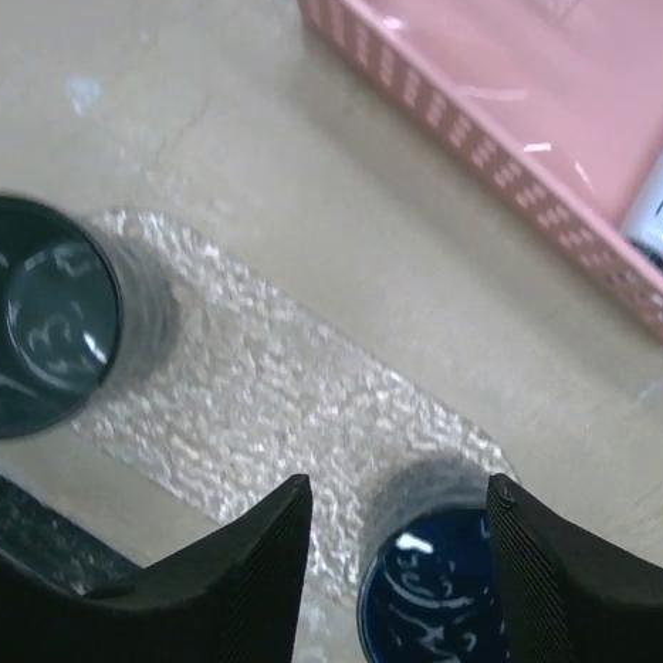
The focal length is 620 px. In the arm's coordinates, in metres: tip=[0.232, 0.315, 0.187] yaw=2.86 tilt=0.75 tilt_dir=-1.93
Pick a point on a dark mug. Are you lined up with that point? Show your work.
Dark mug: at (16, 315)
Where the gripper would land if lowered vertically: (375, 401)
Gap right in the picture ≈ -0.172 m
Gap up in the picture ≈ 0.045 m
Picture right, in the arm's axes = (cos(yaw), sin(yaw)) = (cos(2.86), sin(2.86)) = (-0.961, 0.278)
Picture up, in the arm's axes = (-sin(yaw), cos(yaw)) = (-0.278, -0.961)
Move = gap right × picture right + gap up × picture up = -0.172 × (-0.961, 0.278) + 0.045 × (-0.278, -0.961) = (0.153, -0.091) m
Target = tip + move = (0.232, 0.315) + (0.153, -0.091) = (0.385, 0.224) m
Distance to move = √(0.153² + (-0.091)²) = 0.178 m
Lined up (within 0.02 m)? 0.178 ≥ 0.02, so no
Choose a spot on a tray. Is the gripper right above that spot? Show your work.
Tray: at (538, 70)
Where the gripper would land if lowered vertically: (375, 401)
Gap right in the picture ≈ 0.088 m
Gap up in the picture ≈ 0.175 m
Picture right, in the arm's axes = (cos(yaw), sin(yaw)) = (cos(2.86), sin(2.86)) = (-0.961, 0.278)
Picture up, in the arm's axes = (-sin(yaw), cos(yaw)) = (-0.278, -0.961)
Move = gap right × picture right + gap up × picture up = 0.088 × (-0.961, 0.278) + 0.175 × (-0.278, -0.961) = (-0.133, -0.144) m
Target = tip + move = (0.232, 0.315) + (-0.133, -0.144) = (0.099, 0.171) m
Distance to move = √((-0.133)² + (-0.144)²) = 0.196 m
Lined up (within 0.02 m)? 0.196 ≥ 0.02, so no
